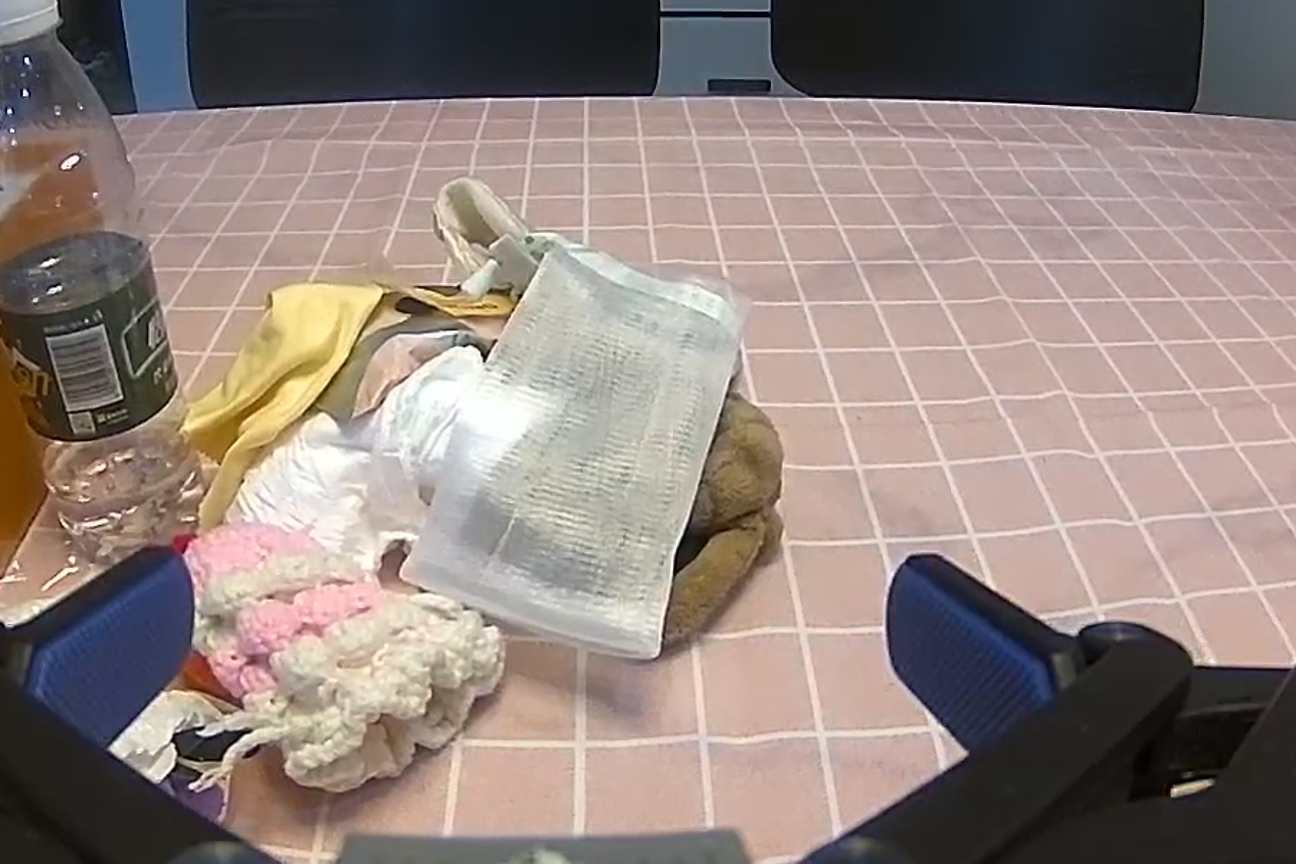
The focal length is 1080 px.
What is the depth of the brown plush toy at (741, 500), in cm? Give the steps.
Real size ≈ 8.1 cm
Edges: (705, 627), (766, 415)
Size in the image = √((766 - 705)² + (627 - 415)²) = 221 px
Depth = focal length × real size / size in the image = 1080 × 8.1 / 221 = 39.6 cm
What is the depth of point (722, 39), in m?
2.22
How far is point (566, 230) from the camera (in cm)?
64.1
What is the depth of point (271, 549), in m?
0.34
